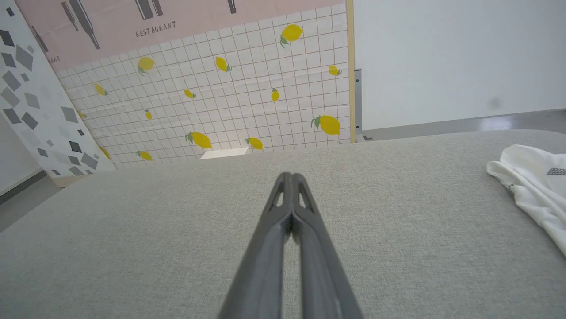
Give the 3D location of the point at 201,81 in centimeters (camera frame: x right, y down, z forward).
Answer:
(-32.7, -30.7, 86.3)

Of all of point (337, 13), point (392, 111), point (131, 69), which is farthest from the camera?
point (392, 111)

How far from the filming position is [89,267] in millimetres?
237

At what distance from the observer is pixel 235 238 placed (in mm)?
237

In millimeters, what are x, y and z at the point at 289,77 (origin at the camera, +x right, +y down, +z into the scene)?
(22, -302, 813)

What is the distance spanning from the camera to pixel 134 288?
0.204 m

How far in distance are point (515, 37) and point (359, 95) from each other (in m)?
0.617

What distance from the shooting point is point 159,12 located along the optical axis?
75.1cm

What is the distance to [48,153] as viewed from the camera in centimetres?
117.0

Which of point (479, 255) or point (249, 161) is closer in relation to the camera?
point (479, 255)

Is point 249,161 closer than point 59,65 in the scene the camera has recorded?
Yes

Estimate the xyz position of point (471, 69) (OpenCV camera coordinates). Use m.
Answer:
(0.775, -0.368, 0.874)

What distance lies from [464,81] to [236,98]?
96.2cm

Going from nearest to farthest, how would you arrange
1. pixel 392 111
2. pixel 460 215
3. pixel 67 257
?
pixel 460 215, pixel 67 257, pixel 392 111

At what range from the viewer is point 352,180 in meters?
0.307

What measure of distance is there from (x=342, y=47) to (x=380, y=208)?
660 millimetres

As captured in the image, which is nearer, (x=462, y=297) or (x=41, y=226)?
(x=462, y=297)

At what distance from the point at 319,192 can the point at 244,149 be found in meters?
0.727

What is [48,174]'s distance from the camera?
1.262m

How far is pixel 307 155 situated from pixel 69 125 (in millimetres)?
1306

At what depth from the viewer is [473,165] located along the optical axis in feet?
0.967

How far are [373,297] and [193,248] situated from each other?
0.182 m

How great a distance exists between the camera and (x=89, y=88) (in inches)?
36.81
